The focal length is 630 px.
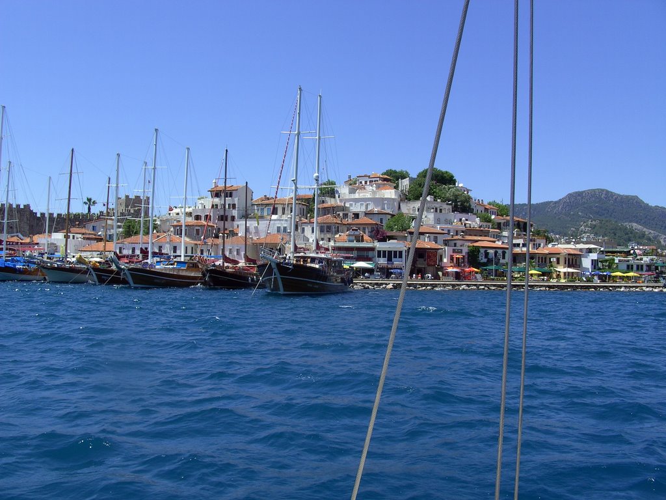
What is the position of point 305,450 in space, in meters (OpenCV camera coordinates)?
(-0.40, 2.91, 9.10)

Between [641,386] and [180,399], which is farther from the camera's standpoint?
[641,386]

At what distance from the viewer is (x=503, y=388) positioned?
18.5 ft

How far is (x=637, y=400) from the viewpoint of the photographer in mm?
12586

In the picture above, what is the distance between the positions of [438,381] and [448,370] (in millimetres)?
1585

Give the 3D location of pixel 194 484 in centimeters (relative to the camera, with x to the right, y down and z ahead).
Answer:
(-172, 292, 782)

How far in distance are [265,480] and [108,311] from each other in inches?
937

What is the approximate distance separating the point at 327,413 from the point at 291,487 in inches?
130

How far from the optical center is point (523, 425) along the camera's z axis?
1052cm

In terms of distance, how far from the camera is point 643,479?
8.36m

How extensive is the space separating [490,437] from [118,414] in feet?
20.3

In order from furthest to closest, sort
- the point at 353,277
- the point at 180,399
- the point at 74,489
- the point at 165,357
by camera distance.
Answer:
the point at 353,277 → the point at 165,357 → the point at 180,399 → the point at 74,489

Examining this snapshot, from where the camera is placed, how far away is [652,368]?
16766 mm

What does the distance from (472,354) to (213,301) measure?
2190 cm

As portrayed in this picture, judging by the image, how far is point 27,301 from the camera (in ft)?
114

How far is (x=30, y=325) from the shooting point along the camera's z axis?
23.5 metres

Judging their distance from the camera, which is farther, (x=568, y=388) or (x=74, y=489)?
(x=568, y=388)

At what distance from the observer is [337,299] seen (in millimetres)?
41469

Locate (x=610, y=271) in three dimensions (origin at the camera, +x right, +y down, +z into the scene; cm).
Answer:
(3485, 274, 7881)

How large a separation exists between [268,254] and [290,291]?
12.0ft

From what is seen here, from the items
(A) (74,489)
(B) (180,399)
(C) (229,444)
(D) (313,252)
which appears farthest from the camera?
(D) (313,252)

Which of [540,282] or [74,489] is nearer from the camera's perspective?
[74,489]

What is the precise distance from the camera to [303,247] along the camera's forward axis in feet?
201
